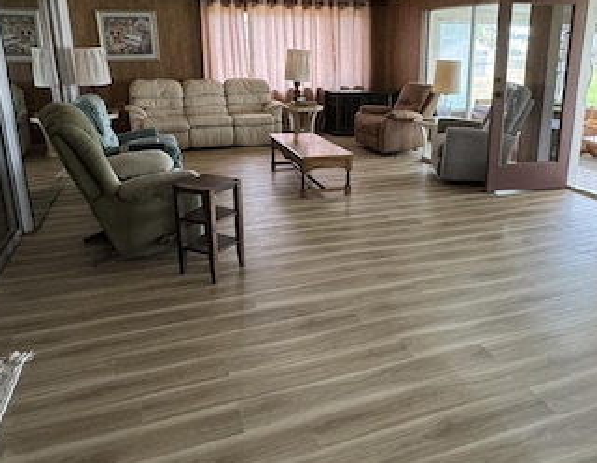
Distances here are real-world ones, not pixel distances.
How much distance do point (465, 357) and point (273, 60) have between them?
652 cm

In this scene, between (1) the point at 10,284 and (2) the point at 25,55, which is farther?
(2) the point at 25,55

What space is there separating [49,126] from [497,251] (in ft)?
10.2

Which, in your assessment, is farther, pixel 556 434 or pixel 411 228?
pixel 411 228

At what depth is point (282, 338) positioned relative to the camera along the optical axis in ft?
8.34

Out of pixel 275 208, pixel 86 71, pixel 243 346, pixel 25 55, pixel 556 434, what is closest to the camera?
pixel 556 434

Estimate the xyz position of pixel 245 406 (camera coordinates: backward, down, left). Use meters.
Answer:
(-2.12, 0.69, 0.19)

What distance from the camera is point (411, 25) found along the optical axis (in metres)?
7.32

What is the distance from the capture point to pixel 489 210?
427 cm

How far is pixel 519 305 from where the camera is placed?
270 cm

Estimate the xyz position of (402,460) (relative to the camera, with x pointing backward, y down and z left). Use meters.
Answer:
(-1.79, 0.80, -0.39)

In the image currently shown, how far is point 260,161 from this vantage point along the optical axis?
6.28 m

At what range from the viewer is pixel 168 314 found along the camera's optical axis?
9.29ft

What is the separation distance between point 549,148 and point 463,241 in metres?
2.09

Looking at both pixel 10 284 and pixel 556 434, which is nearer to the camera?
pixel 556 434

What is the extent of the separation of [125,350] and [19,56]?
5.89m

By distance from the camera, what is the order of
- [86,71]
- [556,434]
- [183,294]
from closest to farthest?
[556,434] < [183,294] < [86,71]

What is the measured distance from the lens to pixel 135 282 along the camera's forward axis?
3222 millimetres

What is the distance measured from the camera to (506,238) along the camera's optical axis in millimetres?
3628

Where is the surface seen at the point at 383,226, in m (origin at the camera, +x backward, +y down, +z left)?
(-3.97, -0.06, -0.75)

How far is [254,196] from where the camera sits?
190 inches

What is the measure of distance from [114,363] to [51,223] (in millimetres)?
2331

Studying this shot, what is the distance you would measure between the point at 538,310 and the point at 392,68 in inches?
253
